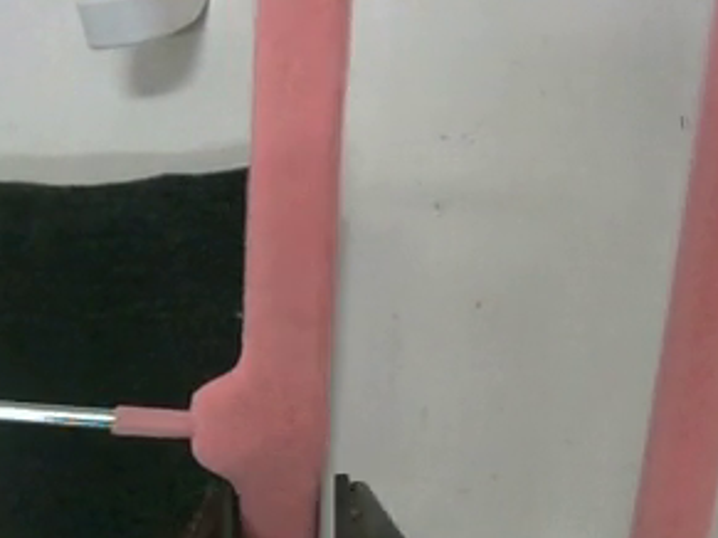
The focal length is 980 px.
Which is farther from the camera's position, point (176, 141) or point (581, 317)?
point (176, 141)

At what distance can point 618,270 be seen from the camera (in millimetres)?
220

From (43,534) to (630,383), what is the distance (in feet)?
0.57

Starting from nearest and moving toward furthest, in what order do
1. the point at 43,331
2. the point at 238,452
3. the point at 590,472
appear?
1. the point at 238,452
2. the point at 590,472
3. the point at 43,331

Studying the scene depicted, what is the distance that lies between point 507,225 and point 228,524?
4.79 inches

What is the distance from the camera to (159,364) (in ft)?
0.83

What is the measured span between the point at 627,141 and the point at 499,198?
32 millimetres

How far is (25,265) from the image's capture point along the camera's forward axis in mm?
284

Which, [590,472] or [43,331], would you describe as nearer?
[590,472]

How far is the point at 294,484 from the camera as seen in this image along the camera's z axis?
13.8cm

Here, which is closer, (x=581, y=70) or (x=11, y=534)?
(x=581, y=70)

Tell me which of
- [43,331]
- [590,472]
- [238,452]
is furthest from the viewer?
[43,331]

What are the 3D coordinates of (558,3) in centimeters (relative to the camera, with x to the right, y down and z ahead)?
(4.7, -6.2, 24.1)

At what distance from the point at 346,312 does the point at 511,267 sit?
0.156 feet

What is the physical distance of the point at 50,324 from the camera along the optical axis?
0.28 m

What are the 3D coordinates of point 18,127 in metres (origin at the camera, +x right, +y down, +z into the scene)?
(-0.121, -0.050, 0.348)

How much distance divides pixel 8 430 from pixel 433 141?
153 millimetres

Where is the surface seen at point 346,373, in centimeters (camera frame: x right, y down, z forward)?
(-0.3, 2.8, 25.5)

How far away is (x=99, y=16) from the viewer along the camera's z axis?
0.29 metres

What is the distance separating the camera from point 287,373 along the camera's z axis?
134 mm

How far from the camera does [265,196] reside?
13.2cm

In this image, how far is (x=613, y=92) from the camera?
22.9 cm

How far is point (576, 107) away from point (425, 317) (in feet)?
0.20
